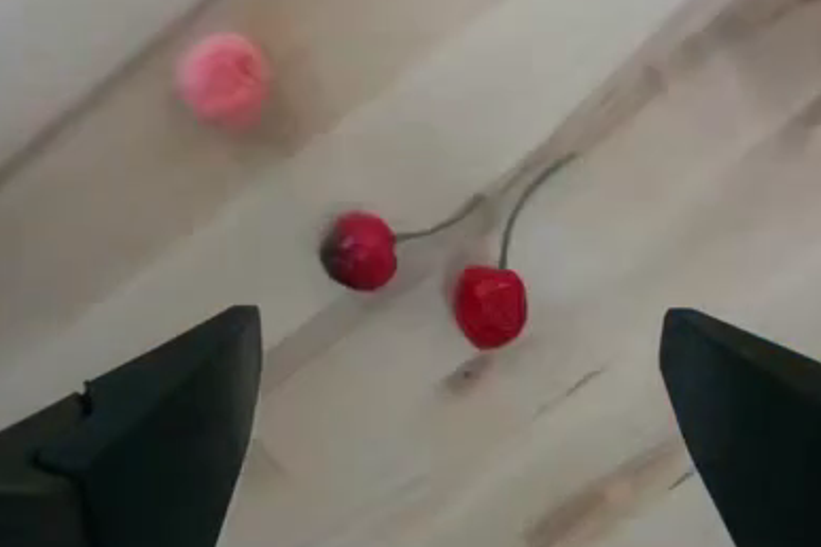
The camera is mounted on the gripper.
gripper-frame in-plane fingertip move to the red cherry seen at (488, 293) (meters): 0.02 to the right, then 0.04 down
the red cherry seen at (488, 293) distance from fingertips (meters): 0.11
